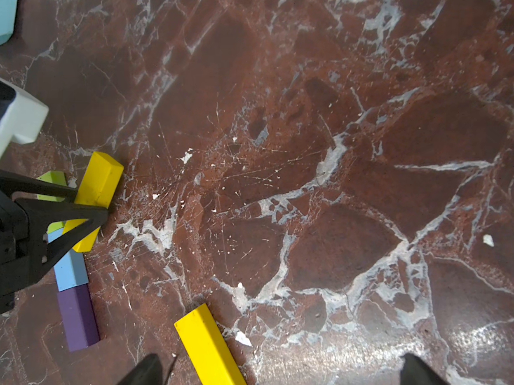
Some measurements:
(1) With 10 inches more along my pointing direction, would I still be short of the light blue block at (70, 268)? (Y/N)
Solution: N
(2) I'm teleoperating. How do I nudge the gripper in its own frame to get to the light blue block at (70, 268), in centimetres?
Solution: left: 22.4 centimetres; down: 9.9 centimetres; forward: 17.1 centimetres
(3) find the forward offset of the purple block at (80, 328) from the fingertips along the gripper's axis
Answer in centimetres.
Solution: ~14.2 centimetres
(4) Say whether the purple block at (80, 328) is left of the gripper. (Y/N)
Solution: Y
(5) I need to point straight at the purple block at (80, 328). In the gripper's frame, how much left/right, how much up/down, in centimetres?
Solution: left: 21.0 centimetres; down: 14.8 centimetres
